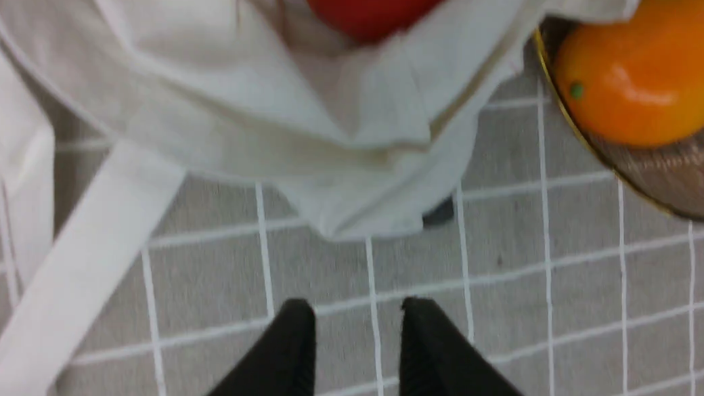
Prompt: Identify whichever of pixel (x=677, y=99) and pixel (x=44, y=340) lies farther from the camera.
Response: pixel (x=677, y=99)

Prompt: Depth reading at pixel (x=256, y=223)? [inches] Just the number.
Response: 10.2

Prompt: For the log: distance between pixel (x=49, y=271) and pixel (x=140, y=126)? [inches] Just the number.
Response: 2.3

